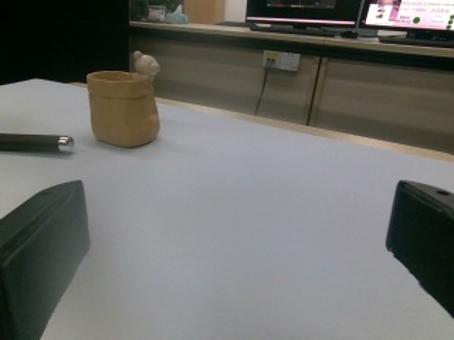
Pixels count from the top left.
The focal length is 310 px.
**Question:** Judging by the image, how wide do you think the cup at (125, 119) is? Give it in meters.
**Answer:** 0.075 metres.

